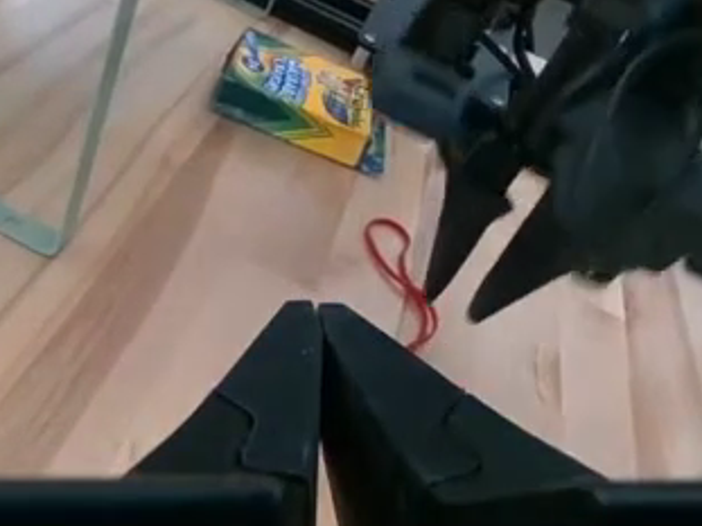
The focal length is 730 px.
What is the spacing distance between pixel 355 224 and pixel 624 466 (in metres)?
0.18

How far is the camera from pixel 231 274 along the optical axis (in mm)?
356

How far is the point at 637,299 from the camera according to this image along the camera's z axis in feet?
1.63

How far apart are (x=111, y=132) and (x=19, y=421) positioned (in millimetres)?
186

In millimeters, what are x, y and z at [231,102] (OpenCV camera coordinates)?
(-74, -99, 440)

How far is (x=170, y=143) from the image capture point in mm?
405

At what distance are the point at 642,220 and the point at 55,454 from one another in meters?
0.22

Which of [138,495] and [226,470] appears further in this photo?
[226,470]

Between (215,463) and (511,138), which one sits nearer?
(215,463)

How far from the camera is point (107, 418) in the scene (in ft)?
0.90

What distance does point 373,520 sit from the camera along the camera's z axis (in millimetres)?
76

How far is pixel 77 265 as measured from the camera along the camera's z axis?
1.038 feet

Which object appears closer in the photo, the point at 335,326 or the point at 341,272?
the point at 335,326

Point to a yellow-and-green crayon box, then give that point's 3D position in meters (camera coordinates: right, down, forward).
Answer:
(303, 98), at (-0.031, -0.104, 0.456)

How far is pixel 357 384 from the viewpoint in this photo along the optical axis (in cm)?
8.0

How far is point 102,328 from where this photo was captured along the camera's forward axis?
30.0cm

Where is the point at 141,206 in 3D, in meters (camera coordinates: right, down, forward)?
(-0.107, -0.029, 0.360)

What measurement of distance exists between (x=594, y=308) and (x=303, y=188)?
19.3 cm

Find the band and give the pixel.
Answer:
(387, 260)
